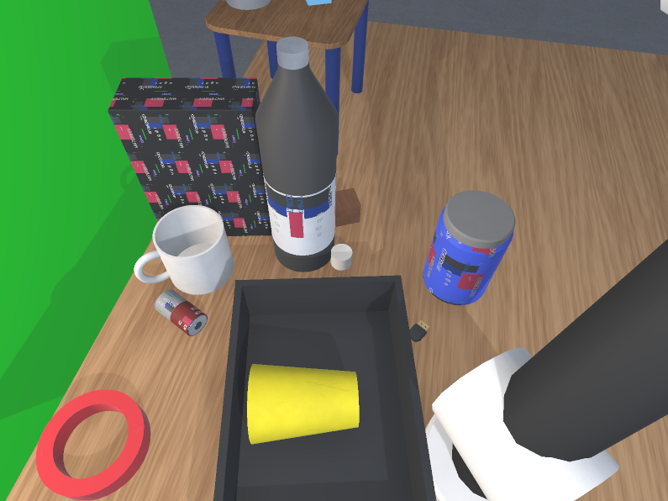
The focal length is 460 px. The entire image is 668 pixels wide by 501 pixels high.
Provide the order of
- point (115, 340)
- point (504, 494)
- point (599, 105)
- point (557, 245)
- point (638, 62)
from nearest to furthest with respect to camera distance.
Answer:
point (504, 494)
point (115, 340)
point (557, 245)
point (599, 105)
point (638, 62)

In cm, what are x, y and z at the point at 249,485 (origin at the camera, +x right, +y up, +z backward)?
(-8.9, -24.7, -48.3)

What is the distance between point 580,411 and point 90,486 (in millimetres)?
457

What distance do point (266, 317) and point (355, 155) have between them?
1.125 ft

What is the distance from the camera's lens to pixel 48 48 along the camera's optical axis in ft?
2.857

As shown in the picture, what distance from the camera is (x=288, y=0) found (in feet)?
2.276

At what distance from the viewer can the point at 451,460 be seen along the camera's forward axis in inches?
18.54

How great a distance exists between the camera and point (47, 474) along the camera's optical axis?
1.533 ft

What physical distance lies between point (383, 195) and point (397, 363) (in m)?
0.297

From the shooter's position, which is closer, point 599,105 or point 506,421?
point 506,421

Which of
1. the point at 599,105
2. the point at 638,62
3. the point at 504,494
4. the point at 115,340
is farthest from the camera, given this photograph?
the point at 638,62

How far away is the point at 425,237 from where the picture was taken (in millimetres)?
691

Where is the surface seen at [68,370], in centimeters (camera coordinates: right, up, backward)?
(-63.0, -28.4, -109.0)

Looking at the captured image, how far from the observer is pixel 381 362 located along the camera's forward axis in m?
0.567

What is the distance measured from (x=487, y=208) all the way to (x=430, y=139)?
0.325 metres

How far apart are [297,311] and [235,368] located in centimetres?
13.3

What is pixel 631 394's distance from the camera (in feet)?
0.949

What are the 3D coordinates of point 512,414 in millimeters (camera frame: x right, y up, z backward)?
(141, -129, -361)

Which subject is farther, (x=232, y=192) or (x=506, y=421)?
(x=232, y=192)

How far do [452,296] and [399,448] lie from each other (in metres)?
0.202

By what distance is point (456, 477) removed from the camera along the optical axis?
461mm

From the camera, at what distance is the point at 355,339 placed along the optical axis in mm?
586

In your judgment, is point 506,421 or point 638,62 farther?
point 638,62
